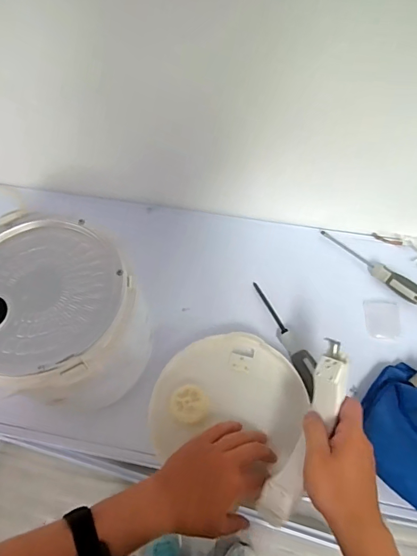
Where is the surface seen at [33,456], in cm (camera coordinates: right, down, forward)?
(-61.5, 62.7, 145.5)

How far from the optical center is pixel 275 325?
0.61 m

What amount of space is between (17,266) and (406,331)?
53.3 cm

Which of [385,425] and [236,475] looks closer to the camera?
[236,475]

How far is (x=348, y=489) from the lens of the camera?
1.319 feet

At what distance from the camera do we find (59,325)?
1.407ft

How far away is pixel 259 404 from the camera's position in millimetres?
560

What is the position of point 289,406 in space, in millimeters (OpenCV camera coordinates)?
(107, 171, 550)

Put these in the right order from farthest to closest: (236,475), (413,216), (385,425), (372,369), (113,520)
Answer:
1. (413,216)
2. (372,369)
3. (385,425)
4. (236,475)
5. (113,520)

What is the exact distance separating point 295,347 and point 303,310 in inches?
2.60

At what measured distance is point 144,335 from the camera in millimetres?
535

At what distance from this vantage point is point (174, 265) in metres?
0.67

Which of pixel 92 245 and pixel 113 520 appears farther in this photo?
pixel 92 245

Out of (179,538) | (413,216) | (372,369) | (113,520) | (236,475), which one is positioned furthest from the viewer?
(179,538)

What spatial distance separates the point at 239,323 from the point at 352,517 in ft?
0.97

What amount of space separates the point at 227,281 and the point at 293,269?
10.7cm

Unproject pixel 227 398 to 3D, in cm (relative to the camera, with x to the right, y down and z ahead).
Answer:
(2.6, 16.6, 56.7)

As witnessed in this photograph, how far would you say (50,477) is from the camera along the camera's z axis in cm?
145.7

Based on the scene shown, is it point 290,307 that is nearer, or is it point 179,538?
point 290,307

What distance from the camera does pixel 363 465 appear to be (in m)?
0.42

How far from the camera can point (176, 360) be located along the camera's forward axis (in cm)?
57.3

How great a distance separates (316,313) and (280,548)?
3.604ft

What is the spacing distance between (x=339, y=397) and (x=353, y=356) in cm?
15.3
